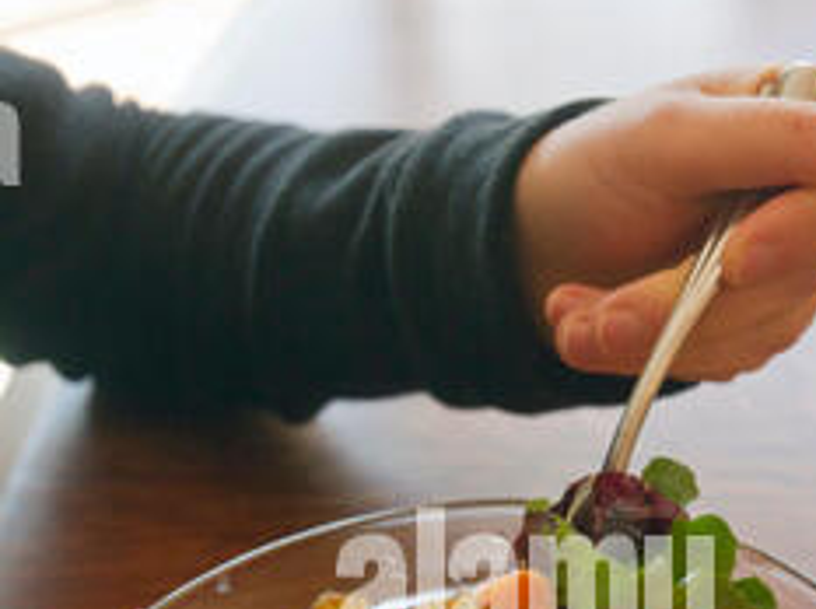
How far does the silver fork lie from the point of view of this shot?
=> About 725mm
